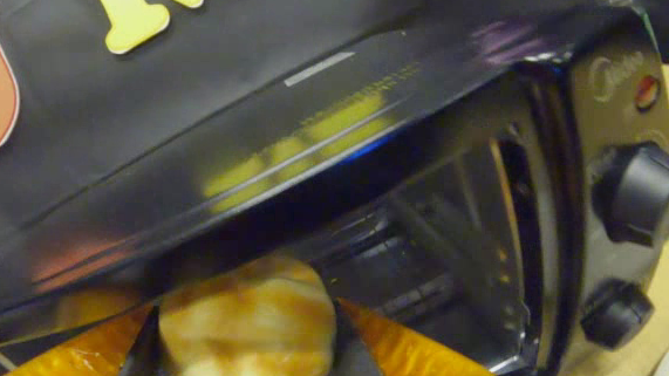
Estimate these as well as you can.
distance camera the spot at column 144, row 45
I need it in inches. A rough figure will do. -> It's roughly 19 inches from the lens.
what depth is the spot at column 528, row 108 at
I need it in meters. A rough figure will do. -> 0.08 meters.
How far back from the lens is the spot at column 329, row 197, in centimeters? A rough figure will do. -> It's roughly 8 centimeters from the lens.
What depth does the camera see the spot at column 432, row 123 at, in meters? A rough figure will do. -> Approximately 0.08 meters.
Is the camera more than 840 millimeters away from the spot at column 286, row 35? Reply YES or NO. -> NO.
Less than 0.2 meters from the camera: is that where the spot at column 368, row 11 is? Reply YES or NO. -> NO.
